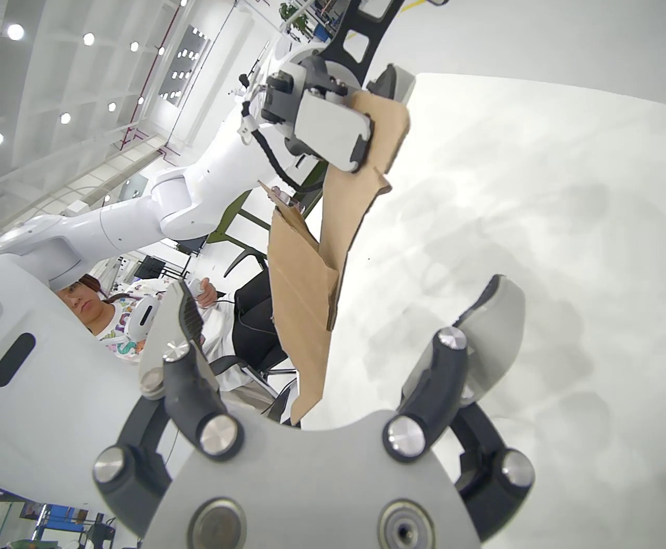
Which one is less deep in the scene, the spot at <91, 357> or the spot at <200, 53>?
spot at <91, 357>

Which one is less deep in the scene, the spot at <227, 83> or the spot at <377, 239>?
spot at <377, 239>

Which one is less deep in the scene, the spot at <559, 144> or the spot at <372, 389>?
spot at <559, 144>

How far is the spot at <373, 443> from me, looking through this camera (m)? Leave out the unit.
0.056

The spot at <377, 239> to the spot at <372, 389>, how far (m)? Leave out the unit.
0.245

